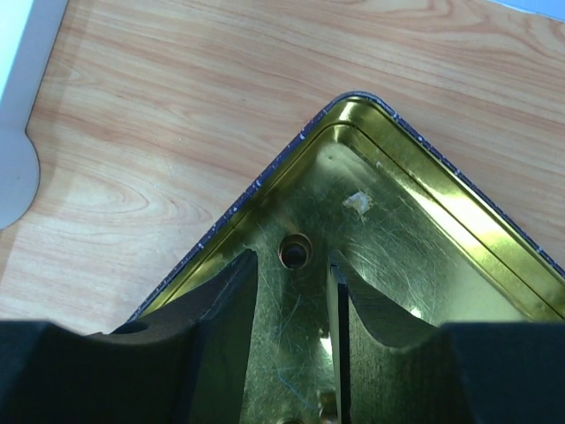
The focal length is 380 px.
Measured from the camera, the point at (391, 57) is 18.3 centimetres away.
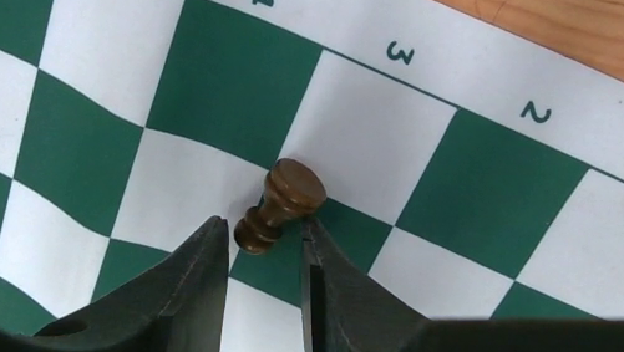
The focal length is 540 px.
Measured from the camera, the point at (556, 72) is 13.2 centimetres away.
